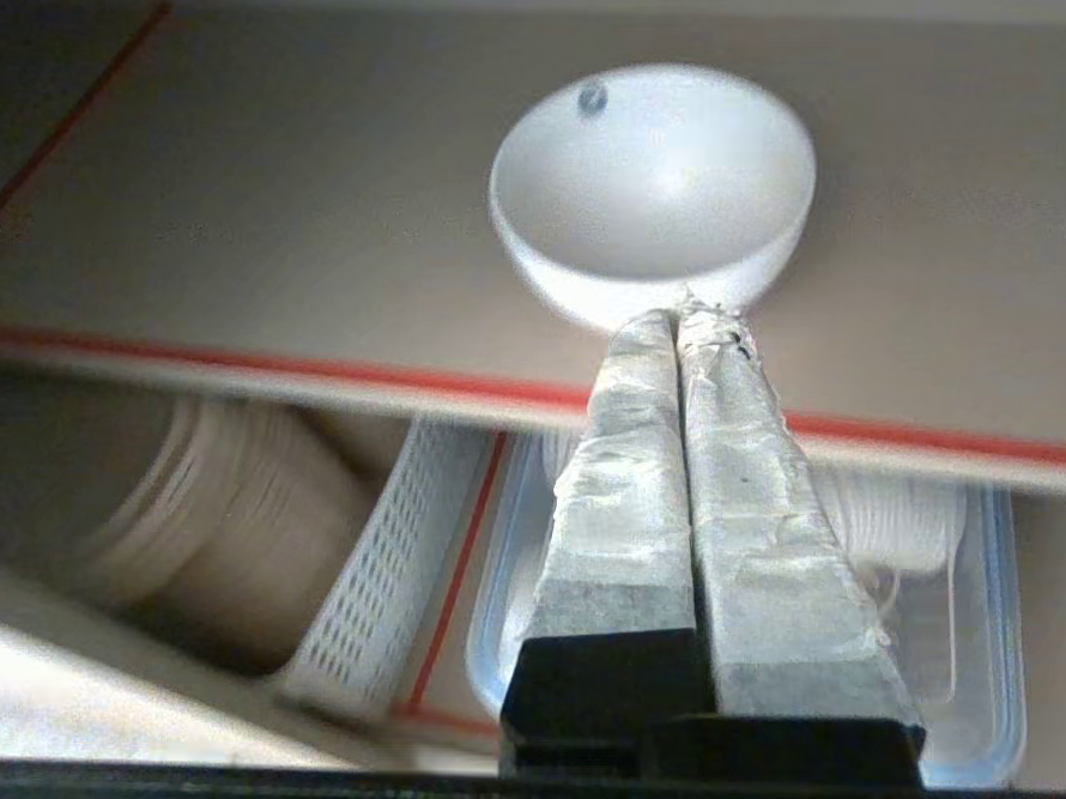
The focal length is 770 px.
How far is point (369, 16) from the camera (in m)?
0.473
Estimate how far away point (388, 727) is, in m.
0.578
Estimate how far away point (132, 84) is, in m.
0.457
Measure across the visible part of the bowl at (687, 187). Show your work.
True size: about 12.2 cm
Opposite edges: (492, 221), (815, 165)
Size in pixels = sqrt((815 - 492)^2 + (221 - 165)^2) = 328 px
